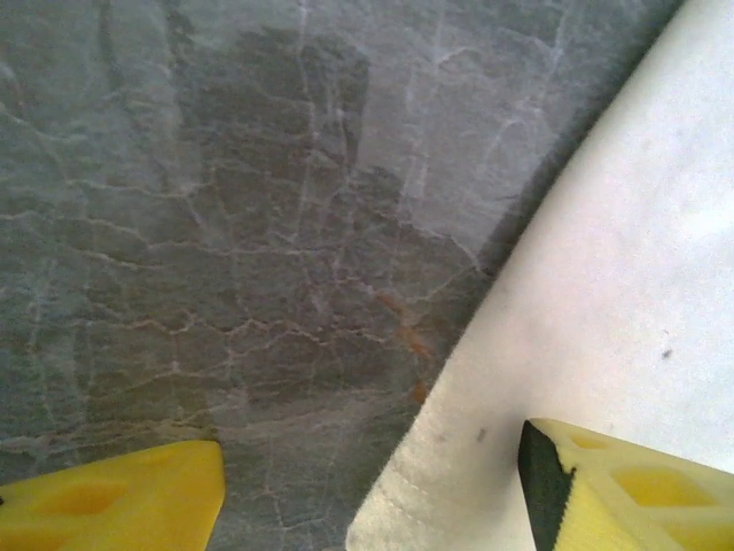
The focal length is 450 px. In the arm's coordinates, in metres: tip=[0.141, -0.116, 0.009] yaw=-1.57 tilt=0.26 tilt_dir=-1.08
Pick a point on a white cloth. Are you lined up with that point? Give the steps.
White cloth: pixel (600, 332)
Going straight down, the gripper lands at: (365, 438)
Error right in the image ~ 0.050 m
Error up in the image ~ 0.021 m
Image right, in the arm's axes = (cos(yaw), sin(yaw)) = (cos(-1.57), sin(-1.57)) = (0.001, -1.000)
Image up, in the arm's axes = (-sin(yaw), cos(yaw)) = (1.000, 0.001)
Move = error right * image right + error up * image up = 0.050 * (0.001, -1.000) + 0.021 * (1.000, 0.001) = (0.021, -0.050) m
Goal = tip + move = (0.141, -0.116) + (0.021, -0.050) = (0.162, -0.166) m
Distance to move = sqrt(0.021**2 + (-0.050)**2) = 0.054 m
Lined up (within 0.02 m)? 0.054 >= 0.02, so no
